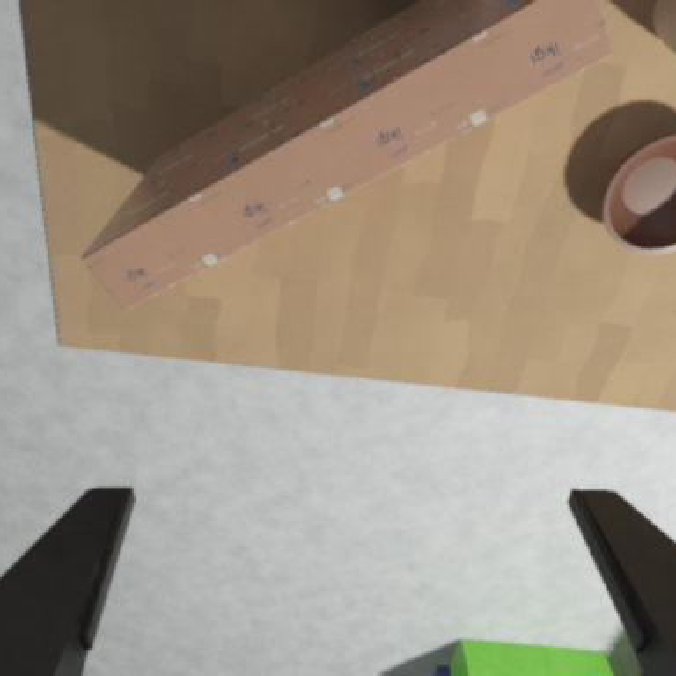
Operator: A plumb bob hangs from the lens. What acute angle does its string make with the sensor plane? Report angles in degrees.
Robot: 58
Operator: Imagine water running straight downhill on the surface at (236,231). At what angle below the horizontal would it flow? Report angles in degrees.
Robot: 0
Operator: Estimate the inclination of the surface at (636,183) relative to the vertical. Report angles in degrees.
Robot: 88
